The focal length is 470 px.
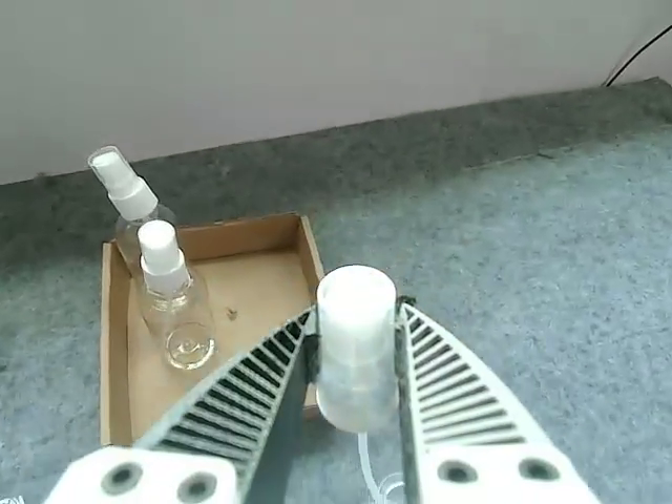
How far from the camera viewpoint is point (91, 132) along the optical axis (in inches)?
16.48

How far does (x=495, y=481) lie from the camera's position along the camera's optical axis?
0.234 feet

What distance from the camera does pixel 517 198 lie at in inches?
18.77

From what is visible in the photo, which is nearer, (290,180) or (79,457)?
(79,457)

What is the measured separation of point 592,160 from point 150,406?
0.50 m

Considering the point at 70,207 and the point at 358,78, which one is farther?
the point at 358,78

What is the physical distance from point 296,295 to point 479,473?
321 millimetres

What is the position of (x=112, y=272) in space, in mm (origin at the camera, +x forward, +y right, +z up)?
(348, -163, -15)

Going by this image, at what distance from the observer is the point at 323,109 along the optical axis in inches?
19.28

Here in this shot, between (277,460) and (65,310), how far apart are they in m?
0.33

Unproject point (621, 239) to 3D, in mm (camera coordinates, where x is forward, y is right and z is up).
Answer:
(458, 275, 11)

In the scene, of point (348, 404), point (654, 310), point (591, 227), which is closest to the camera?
point (348, 404)

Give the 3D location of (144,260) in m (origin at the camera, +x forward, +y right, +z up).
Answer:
(0.252, -0.101, -0.005)

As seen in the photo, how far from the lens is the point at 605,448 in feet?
1.12

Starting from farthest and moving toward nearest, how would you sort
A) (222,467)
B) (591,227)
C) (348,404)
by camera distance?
(591,227) > (348,404) > (222,467)

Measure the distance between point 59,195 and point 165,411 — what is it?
0.749 feet

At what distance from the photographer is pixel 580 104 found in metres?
0.58

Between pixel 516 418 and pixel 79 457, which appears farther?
pixel 79 457

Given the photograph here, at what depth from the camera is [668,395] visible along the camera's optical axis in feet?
1.21

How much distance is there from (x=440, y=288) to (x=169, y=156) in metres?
0.29

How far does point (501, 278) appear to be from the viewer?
0.42m

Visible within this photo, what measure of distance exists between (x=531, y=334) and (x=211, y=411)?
0.35m

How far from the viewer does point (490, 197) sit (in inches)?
18.68
